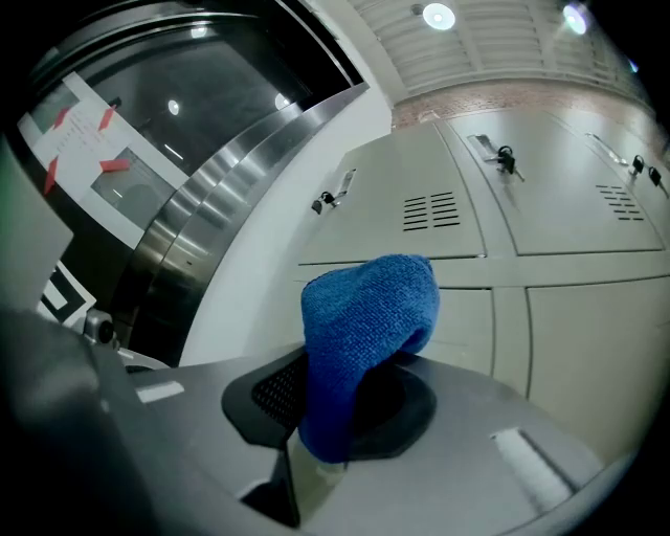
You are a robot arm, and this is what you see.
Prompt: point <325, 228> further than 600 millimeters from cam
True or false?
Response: False.

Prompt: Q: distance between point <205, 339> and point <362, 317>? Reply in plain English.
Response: ~284 millimeters

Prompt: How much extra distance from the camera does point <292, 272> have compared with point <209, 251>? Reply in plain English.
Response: Point <292, 272> is 71 millimeters farther back.

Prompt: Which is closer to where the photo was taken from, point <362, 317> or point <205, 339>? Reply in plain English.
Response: It's point <362, 317>.

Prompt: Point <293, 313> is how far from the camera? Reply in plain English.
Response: Roughly 216 millimeters.

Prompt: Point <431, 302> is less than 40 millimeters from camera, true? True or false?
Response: False.

